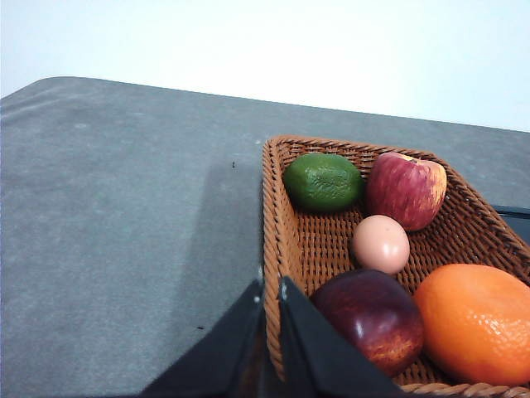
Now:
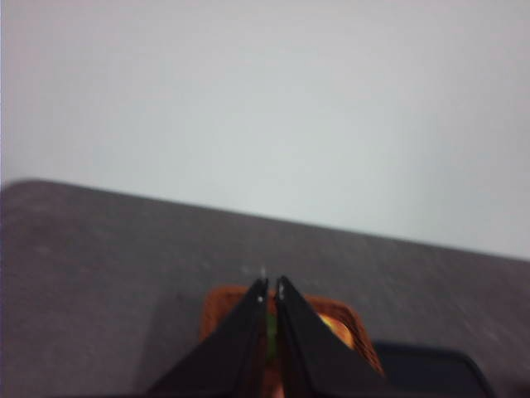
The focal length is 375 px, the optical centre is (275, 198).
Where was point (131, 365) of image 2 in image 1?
[189, 215]
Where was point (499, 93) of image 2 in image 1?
out of view
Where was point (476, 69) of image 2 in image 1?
out of view
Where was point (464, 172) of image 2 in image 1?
out of view
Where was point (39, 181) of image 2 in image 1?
[71, 76]
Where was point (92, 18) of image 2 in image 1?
out of view
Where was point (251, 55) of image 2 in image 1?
out of view
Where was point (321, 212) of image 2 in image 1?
[376, 94]
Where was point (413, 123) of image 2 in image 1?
out of view
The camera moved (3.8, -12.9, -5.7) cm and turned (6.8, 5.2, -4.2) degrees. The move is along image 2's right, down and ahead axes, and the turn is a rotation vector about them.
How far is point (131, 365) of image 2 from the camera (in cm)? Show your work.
Match in image 1: (189, 215)
Lens distortion: small
Without the rotation = (189, 215) rotated by (-6.8, -5.2, 4.2) degrees = (148, 253)
Parallax in y = 253 - 365 = -112 px
Pixels from centre = 253 - 198 = 55 px
Depth = (focal length * move down - pixels from centre * move ahead) / parallax = (375 * (-12.9) - 55 * (-5.7)) / (-112) = (-4837.5 - (-313.5)) / (-112) = -4524 / (-112) = 40.4 cm
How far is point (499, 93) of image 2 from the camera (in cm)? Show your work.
Match in image 1: out of view, so can't triangulate
Depth ~ 71.6 cm
